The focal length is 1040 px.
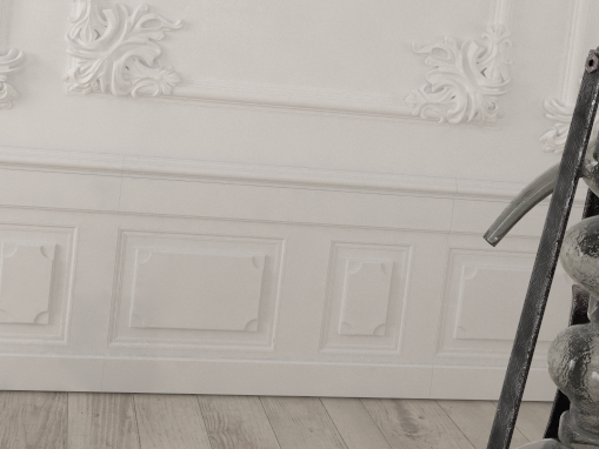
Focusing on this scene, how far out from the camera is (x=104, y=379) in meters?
3.58

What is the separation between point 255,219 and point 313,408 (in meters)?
0.68

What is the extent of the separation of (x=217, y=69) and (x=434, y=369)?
134 centimetres

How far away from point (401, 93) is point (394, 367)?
980 mm

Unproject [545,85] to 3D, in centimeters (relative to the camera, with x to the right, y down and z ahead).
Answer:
(88, -50, 370)

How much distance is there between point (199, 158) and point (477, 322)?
118 cm

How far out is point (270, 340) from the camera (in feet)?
12.1

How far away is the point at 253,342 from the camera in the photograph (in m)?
3.69

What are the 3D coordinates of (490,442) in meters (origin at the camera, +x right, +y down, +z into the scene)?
(0.14, 0.16, 0.82)

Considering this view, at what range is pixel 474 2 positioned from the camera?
3.57 m

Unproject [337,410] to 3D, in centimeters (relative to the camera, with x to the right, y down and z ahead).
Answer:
(13, 63, 369)

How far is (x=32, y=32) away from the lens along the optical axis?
3276 millimetres

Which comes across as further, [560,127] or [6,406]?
[560,127]

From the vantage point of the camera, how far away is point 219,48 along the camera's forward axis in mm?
3417

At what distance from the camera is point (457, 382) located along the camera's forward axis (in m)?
3.87

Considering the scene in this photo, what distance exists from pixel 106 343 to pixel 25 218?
509 millimetres

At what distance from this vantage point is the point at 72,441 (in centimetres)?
324

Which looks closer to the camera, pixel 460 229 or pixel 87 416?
pixel 87 416

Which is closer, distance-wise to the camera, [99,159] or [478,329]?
[99,159]

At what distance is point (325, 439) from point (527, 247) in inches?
40.3

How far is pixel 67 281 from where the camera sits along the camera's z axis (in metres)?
3.50
